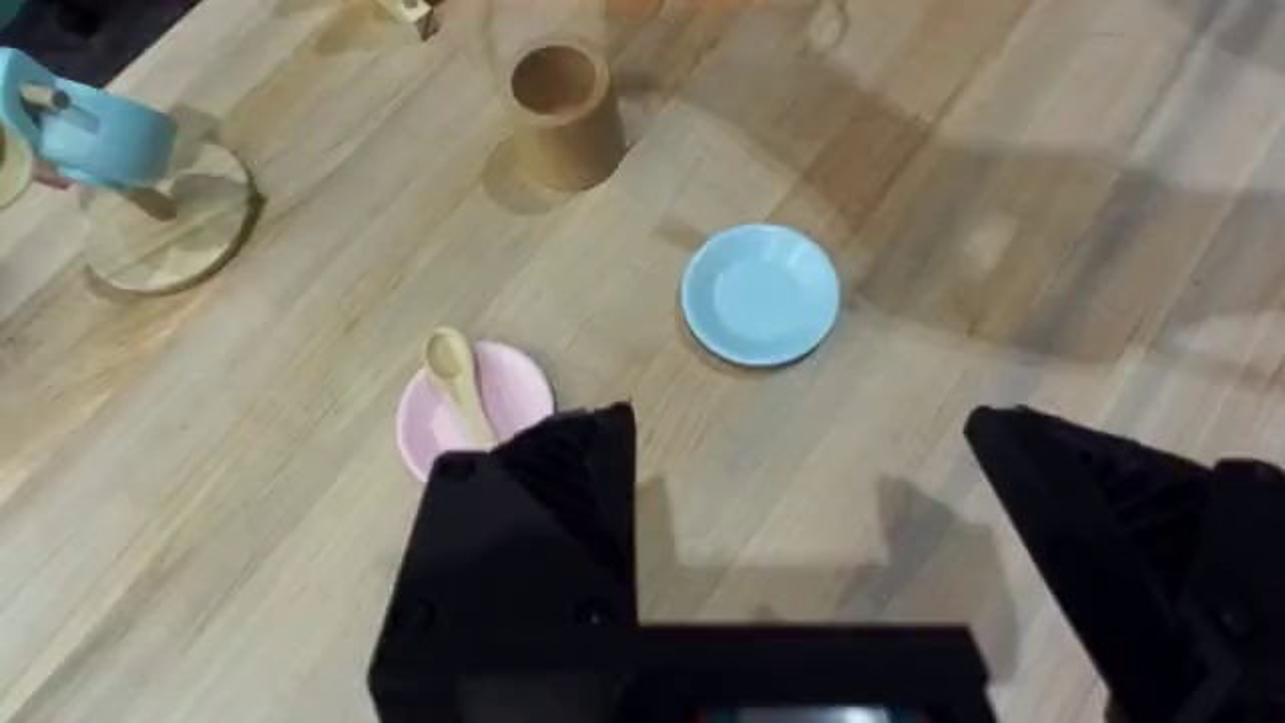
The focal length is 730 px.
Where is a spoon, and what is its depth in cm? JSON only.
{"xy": [460, 378], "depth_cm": 36.5}
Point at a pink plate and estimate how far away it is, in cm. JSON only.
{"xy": [420, 418], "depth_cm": 36.9}
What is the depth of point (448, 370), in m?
0.368
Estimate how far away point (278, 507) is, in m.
0.367
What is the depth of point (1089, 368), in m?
0.355
